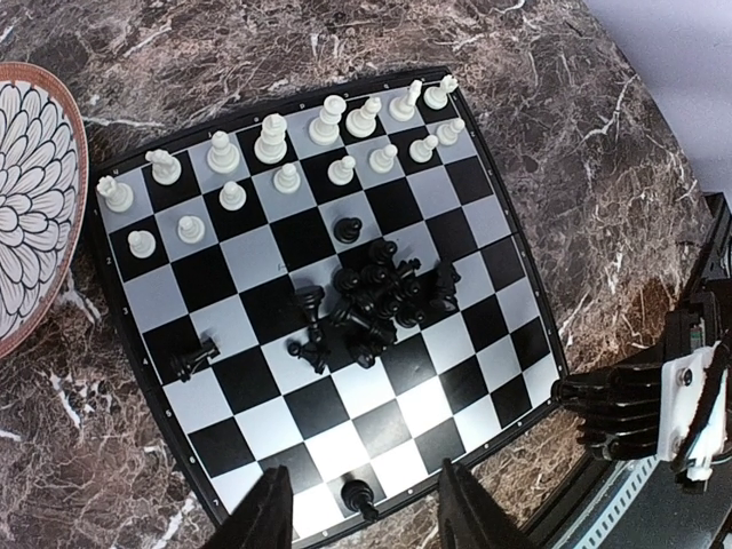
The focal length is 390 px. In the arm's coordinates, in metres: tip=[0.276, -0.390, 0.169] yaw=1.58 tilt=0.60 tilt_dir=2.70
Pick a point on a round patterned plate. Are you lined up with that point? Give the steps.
Round patterned plate: pixel (44, 162)
Where the gripper would land if it went straight down: (298, 394)
Gap right in the picture ≈ -0.178 m
Gap up in the picture ≈ 0.145 m
Picture right, in the arm's axes = (cos(yaw), sin(yaw)) = (cos(1.58), sin(1.58)) = (-0.009, 1.000)
Picture up, in the arm's axes = (-sin(yaw), cos(yaw)) = (-1.000, -0.009)
Move = gap right × picture right + gap up × picture up = -0.178 × (-0.009, 1.000) + 0.145 × (-1.000, -0.009) = (-0.143, -0.179) m
New position = tip + move = (0.276, -0.390) + (-0.143, -0.179) = (0.133, -0.569) m
Length of the move = √((-0.143)² + (-0.179)²) = 0.229 m
Lined up (within 0.02 m)? 0.229 ≥ 0.02, so no
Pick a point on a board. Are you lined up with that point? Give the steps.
Board: pixel (463, 382)
Where the gripper would land if it went straight down: (298, 394)
Gap right in the picture ≈ 0.110 m
Gap up in the picture ≈ 0.000 m
Picture right, in the arm's axes = (cos(yaw), sin(yaw)) = (cos(1.58), sin(1.58)) = (-0.009, 1.000)
Picture up, in the arm's axes = (-sin(yaw), cos(yaw)) = (-1.000, -0.009)
Move = gap right × picture right + gap up × picture up = 0.110 × (-0.009, 1.000) + 0.000 × (-1.000, -0.009) = (-0.001, 0.110) m
New position = tip + move = (0.276, -0.390) + (-0.001, 0.110) = (0.275, -0.280) m
Length of the move = √((-0.001)² + 0.110²) = 0.110 m
Lined up (within 0.02 m)? 0.110 ≥ 0.02, so no
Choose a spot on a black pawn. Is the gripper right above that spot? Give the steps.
Black pawn: pixel (357, 494)
Where the gripper would land if it went straight down: (298, 394)
Gap right in the picture ≈ 0.032 m
Gap up in the picture ≈ -0.065 m
Picture right, in the arm's axes = (cos(yaw), sin(yaw)) = (cos(1.58), sin(1.58)) = (-0.009, 1.000)
Picture up, in the arm's axes = (-sin(yaw), cos(yaw)) = (-1.000, -0.009)
Move = gap right × picture right + gap up × picture up = 0.032 × (-0.009, 1.000) + (-0.065) × (-1.000, -0.009) = (0.065, 0.033) m
New position = tip + move = (0.276, -0.390) + (0.065, 0.033) = (0.341, -0.357) m
Length of the move = √(0.065² + 0.033²) = 0.073 m
Lined up (within 0.02 m)? 0.073 ≥ 0.02, so no
